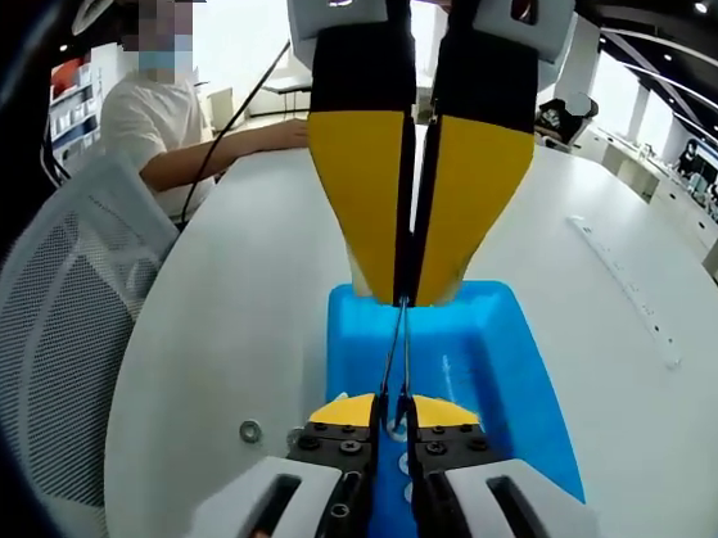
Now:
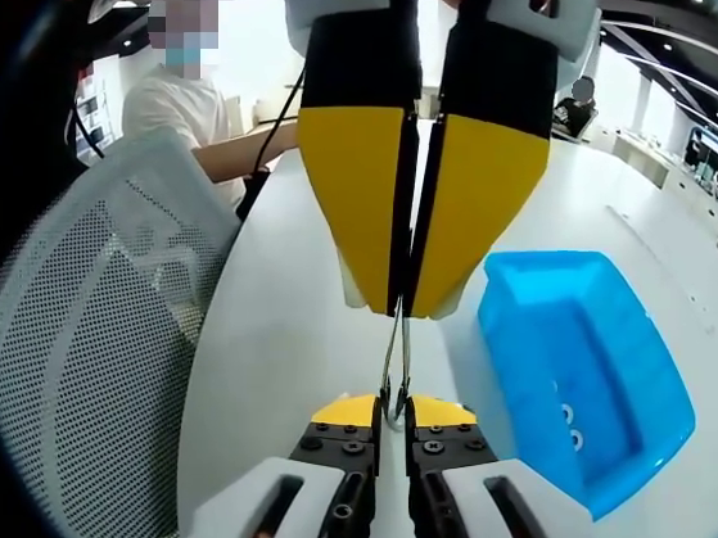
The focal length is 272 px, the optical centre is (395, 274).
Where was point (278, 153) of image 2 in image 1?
[231, 161]
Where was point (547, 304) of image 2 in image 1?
[434, 337]
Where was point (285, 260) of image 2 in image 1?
[204, 274]
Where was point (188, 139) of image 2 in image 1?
[154, 145]
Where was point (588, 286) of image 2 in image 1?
[489, 321]
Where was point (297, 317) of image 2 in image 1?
[199, 329]
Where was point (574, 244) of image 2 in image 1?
[504, 265]
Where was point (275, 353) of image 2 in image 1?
[179, 359]
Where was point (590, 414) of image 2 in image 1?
hidden
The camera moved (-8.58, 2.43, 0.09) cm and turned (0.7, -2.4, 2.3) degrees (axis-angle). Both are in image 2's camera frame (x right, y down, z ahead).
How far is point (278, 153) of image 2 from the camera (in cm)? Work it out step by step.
Same point in image 1: (231, 161)
Lens distortion: too large to triangulate
Depth ≈ 45.9 cm
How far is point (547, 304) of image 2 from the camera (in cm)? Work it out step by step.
Same point in image 1: (434, 337)
Lens distortion: too large to triangulate
Depth ≈ 19.9 cm
